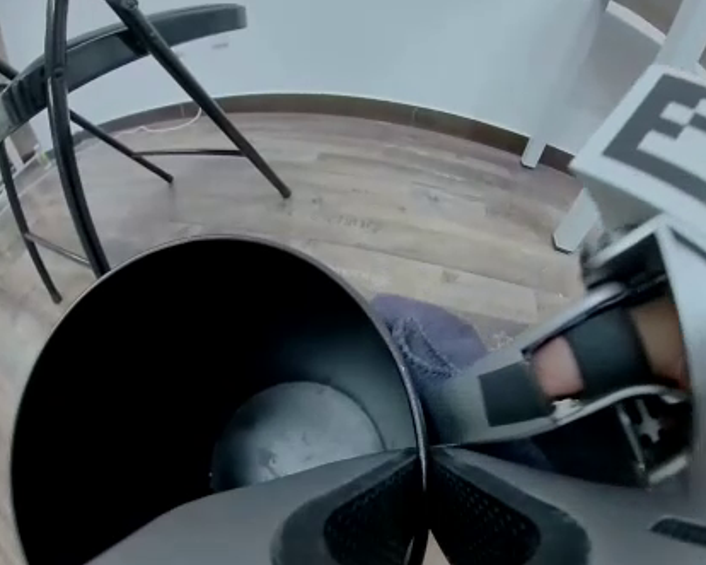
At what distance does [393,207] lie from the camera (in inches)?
23.85

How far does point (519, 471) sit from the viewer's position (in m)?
0.06

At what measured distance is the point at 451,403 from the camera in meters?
0.09

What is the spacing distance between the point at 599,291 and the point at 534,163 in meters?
1.10

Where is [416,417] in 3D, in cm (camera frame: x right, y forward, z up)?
(2.4, 9.3, -5.5)

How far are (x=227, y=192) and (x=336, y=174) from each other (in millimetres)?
289

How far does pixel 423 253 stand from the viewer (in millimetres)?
504

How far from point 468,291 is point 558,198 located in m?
0.62

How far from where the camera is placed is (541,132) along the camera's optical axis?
0.79 metres

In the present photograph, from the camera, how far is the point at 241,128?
100.8 centimetres

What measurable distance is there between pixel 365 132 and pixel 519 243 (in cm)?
70.4

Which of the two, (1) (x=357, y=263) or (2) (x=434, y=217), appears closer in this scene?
(1) (x=357, y=263)

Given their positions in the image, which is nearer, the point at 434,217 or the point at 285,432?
the point at 285,432

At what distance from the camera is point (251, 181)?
703 millimetres

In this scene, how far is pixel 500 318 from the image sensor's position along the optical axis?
39.9cm

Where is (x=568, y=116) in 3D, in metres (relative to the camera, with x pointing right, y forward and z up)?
(0.767, 0.705, 0.690)

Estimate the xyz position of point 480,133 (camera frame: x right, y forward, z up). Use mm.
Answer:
(474, 908, 623)

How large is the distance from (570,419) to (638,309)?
39 millimetres

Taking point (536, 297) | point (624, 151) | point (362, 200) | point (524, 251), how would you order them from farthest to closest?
1. point (362, 200)
2. point (524, 251)
3. point (536, 297)
4. point (624, 151)

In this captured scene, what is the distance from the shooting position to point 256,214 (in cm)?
60.3

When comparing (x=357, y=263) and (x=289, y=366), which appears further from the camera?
(x=357, y=263)

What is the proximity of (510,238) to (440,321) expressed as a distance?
54.3cm

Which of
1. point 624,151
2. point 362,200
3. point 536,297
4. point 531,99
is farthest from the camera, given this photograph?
point 531,99
